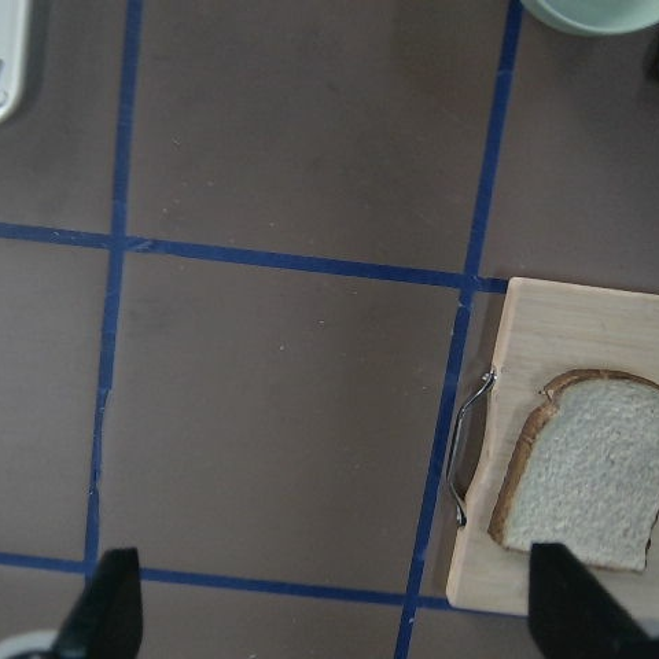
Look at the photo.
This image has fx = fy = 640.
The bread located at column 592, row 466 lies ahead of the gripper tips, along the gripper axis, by 25.6 centimeters.
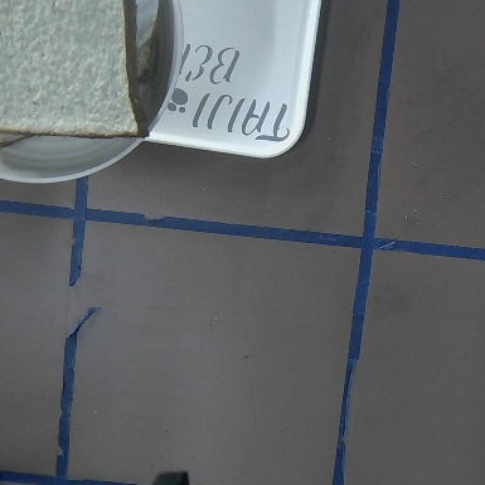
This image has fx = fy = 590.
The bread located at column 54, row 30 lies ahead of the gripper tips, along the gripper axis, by 19.7 centimeters.
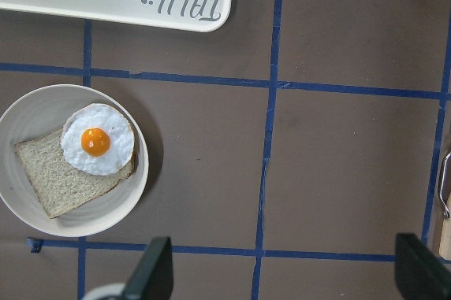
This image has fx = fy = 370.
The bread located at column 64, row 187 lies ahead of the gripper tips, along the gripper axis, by 29.4 centimeters.
